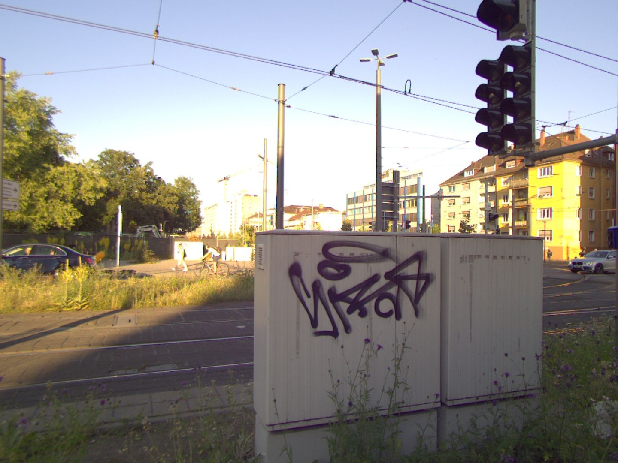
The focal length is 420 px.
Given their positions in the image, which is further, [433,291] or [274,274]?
[433,291]

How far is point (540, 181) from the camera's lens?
67233 millimetres

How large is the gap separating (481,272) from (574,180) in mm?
74888

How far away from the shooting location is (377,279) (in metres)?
2.51

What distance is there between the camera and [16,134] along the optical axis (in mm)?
49601

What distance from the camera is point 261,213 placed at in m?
37.2

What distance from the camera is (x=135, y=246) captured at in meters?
41.5

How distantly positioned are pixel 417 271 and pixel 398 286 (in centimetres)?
16

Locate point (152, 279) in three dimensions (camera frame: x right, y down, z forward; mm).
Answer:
(-4788, 1419, 13055)

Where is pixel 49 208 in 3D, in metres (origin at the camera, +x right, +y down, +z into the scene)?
(-32.15, -2.69, 52.96)

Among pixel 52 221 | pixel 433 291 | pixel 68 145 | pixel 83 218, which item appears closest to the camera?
pixel 433 291

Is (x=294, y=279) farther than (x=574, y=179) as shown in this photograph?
No

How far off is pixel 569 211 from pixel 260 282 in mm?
74777

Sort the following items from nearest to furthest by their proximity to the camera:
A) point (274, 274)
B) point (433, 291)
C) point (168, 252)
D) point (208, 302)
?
point (274, 274)
point (433, 291)
point (208, 302)
point (168, 252)

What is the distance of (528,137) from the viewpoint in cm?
437

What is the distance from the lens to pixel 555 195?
64610 millimetres

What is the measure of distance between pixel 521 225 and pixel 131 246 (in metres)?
62.8

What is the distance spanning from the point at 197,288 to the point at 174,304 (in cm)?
189

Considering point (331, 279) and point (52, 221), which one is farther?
point (52, 221)

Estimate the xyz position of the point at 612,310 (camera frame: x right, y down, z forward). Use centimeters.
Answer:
(273, 68, 373)

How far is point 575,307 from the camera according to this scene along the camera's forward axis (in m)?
10.3

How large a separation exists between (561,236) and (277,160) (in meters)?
64.3

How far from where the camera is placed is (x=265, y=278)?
2.32 metres
